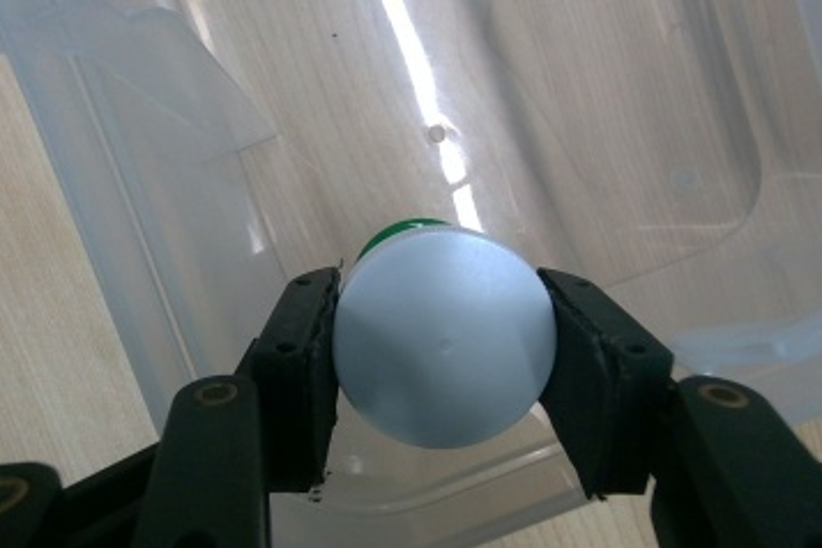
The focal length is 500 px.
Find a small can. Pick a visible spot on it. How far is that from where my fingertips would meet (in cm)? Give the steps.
Where the fingertips would meet: pixel (432, 314), depth ≈ 11.2 cm
Small can: pixel (440, 351), depth ≈ 8.7 cm
Forward = object depth - fingertip depth = 8.7 - 11.2 = -2.5 cm
Right of the fingertips ≈ 0.0 cm
Down from the fingertips ≈ 0.5 cm
Straight-line distance = √(forward² + right² + down²) = √((-2.5)² + 0.0² + 0.5²) = 2.5 cm
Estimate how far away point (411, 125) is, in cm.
17.3
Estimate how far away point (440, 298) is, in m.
0.087
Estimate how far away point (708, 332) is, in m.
0.181
